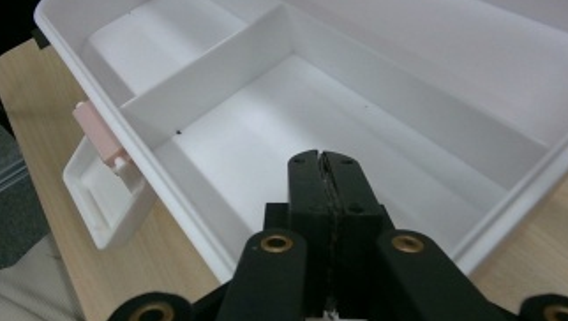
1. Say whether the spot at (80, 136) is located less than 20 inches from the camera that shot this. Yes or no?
yes
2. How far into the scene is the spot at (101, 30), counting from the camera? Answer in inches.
It's 8.2 inches away.
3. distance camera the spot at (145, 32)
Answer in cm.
I'd say 20.0 centimetres.
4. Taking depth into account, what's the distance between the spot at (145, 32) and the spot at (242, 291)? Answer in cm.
About 18.1 centimetres apart.
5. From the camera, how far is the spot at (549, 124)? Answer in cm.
I'd estimate 12.1 centimetres.
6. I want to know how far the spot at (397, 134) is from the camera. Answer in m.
That's 0.130 metres.
